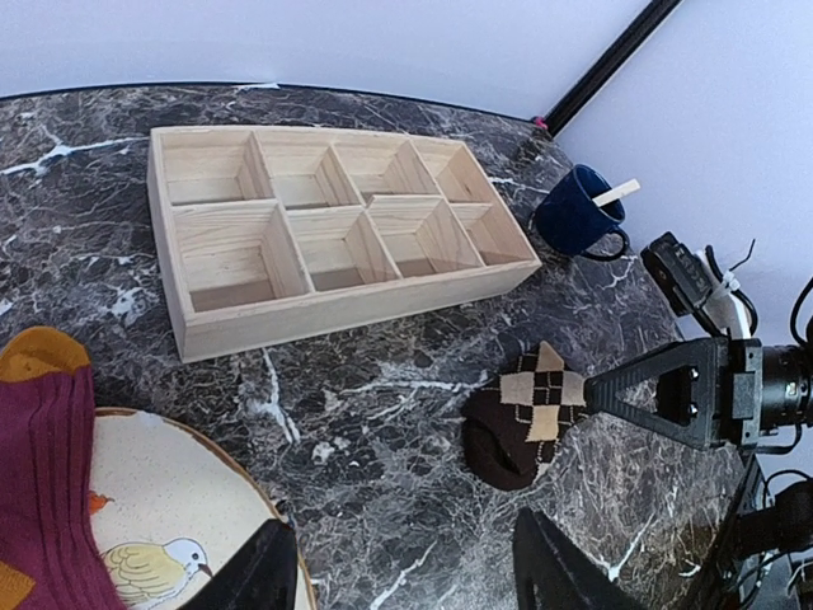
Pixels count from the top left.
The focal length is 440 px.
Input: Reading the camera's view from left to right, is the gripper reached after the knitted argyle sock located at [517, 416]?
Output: No.
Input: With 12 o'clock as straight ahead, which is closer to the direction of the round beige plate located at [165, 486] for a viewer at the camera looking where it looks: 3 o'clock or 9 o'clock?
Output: 9 o'clock.
